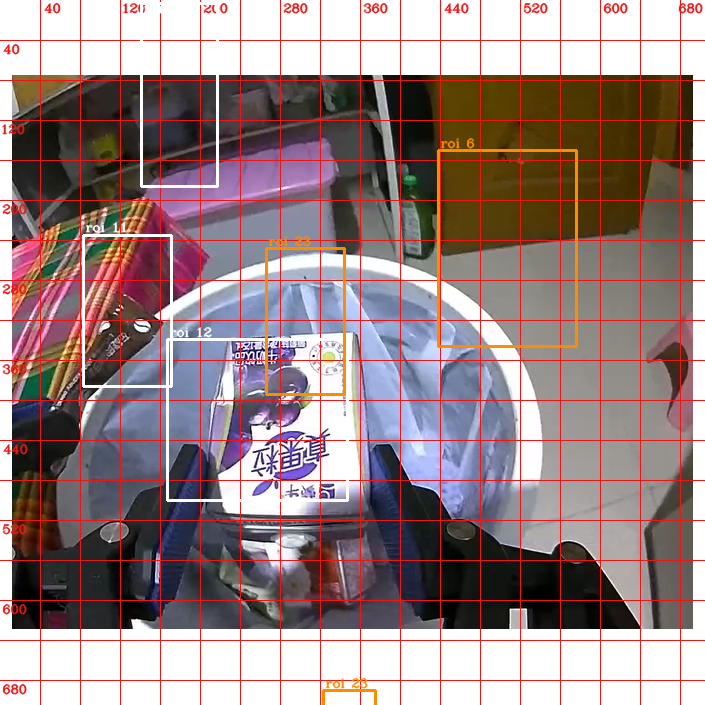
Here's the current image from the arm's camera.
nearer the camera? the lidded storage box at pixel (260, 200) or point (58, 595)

point (58, 595)

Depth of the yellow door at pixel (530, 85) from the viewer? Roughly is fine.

76cm

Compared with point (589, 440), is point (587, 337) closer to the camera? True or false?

false

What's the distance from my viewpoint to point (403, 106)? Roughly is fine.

95cm

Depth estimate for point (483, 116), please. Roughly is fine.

81cm

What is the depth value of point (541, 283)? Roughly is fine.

101cm

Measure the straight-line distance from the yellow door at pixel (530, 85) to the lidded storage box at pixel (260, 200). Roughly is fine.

76cm

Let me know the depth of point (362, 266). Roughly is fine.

25cm

